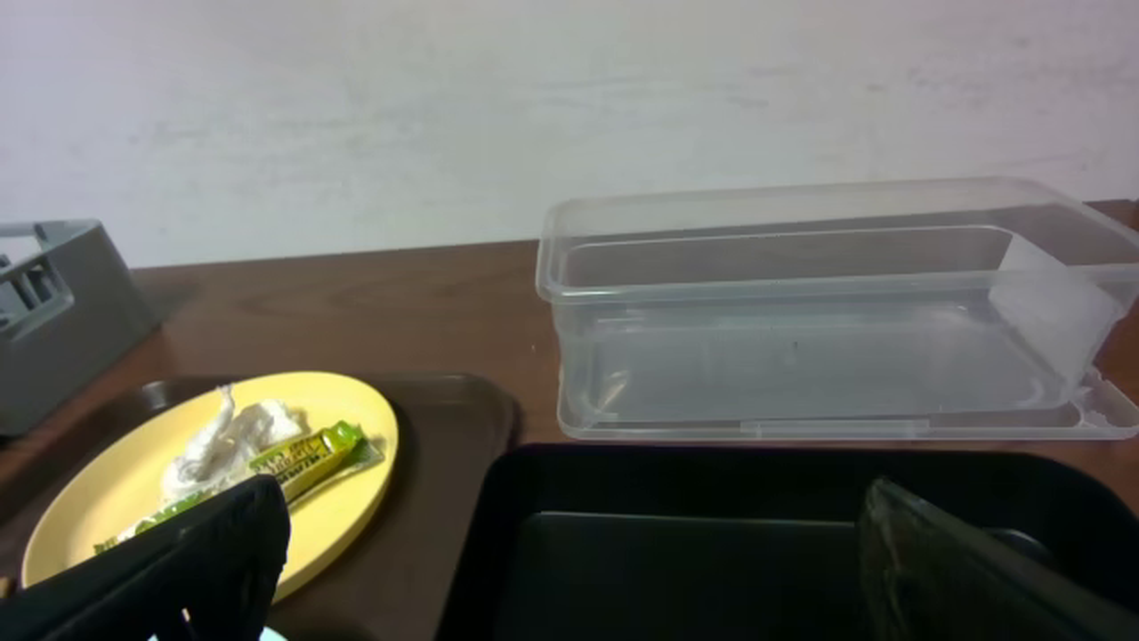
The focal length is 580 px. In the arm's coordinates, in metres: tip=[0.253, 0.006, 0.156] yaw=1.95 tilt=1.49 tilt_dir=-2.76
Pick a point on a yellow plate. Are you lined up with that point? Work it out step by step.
Yellow plate: pixel (109, 497)
Going straight down, the gripper lands: below the picture
Gap right in the picture ~ -0.277 m
Gap up in the picture ~ 0.165 m
Picture right, in the arm's axes = (cos(yaw), sin(yaw)) = (cos(1.95), sin(1.95)) = (-0.370, 0.929)
Picture up, in the arm's axes = (-sin(yaw), cos(yaw)) = (-0.929, -0.370)
Move = gap right * picture right + gap up * picture up = -0.277 * (-0.370, 0.929) + 0.165 * (-0.929, -0.370) = (-0.051, -0.318) m
Goal = tip + move = (0.253, 0.006) + (-0.051, -0.318) = (0.202, -0.312) m
Length of the move = sqrt((-0.051)**2 + (-0.318)**2) = 0.322 m
Lined up (within 0.02 m)? 0.322 >= 0.02, so no
